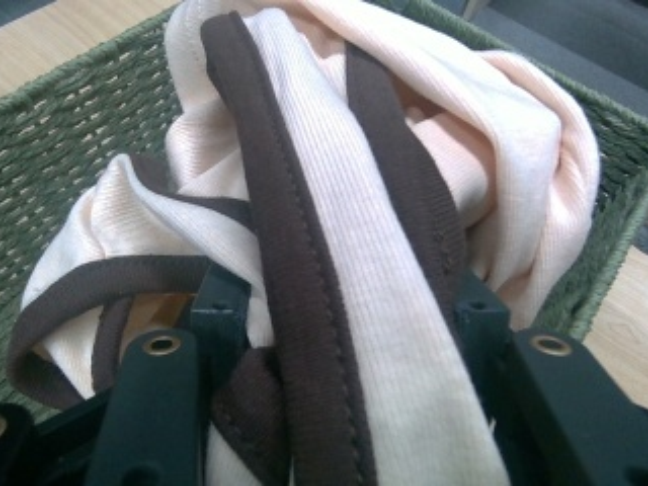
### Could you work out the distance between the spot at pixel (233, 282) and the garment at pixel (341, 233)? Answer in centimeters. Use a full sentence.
The real-world distance between the spot at pixel (233, 282) and the garment at pixel (341, 233) is approximately 2.5 centimeters.

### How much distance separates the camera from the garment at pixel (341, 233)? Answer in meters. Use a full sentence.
From the viewpoint of this photo, the garment at pixel (341, 233) is 0.069 meters away.

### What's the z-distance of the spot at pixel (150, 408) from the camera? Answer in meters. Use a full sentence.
From the viewpoint of this photo, the spot at pixel (150, 408) is 0.056 meters away.

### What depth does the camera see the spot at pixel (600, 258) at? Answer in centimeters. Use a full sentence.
The spot at pixel (600, 258) lies at roughly 20.6 centimeters from the camera.

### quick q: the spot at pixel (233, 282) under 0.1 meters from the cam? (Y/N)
Y.

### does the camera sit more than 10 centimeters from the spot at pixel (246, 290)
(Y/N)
N.

